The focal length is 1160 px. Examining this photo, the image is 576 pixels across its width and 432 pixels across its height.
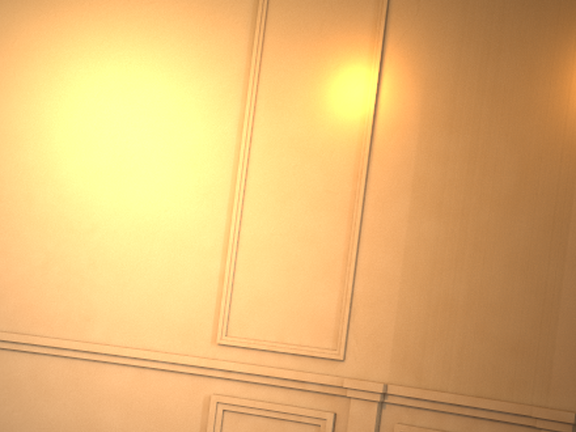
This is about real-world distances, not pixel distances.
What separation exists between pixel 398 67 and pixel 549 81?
81 centimetres

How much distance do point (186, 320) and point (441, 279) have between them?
4.57 ft

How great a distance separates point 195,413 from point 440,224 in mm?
1614

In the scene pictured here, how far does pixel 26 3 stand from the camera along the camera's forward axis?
6345mm

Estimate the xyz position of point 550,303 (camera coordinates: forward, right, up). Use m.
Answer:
(5.17, 1.15, -0.39)

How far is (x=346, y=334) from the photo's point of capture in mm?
5768

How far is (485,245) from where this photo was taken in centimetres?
545

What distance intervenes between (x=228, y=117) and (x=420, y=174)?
112 cm

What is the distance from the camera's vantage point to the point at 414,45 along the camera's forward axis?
19.2ft

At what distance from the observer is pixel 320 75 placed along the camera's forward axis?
239 inches

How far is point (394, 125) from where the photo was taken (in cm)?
584

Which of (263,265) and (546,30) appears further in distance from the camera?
(263,265)

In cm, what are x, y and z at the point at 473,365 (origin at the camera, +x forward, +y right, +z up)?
(539, 85, -69)

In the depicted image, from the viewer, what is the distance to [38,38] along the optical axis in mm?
6331

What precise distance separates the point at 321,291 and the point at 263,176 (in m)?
0.69

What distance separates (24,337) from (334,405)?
5.62 feet

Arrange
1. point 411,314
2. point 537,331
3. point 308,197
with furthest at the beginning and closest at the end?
point 308,197 → point 411,314 → point 537,331

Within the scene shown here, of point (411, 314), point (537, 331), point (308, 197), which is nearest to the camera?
point (537, 331)

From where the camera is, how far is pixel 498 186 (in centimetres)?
547

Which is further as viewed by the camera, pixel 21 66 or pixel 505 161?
pixel 21 66

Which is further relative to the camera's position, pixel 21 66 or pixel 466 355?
pixel 21 66

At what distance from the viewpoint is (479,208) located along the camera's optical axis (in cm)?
550

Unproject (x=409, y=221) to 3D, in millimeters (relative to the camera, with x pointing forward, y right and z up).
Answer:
(5708, 583, -33)
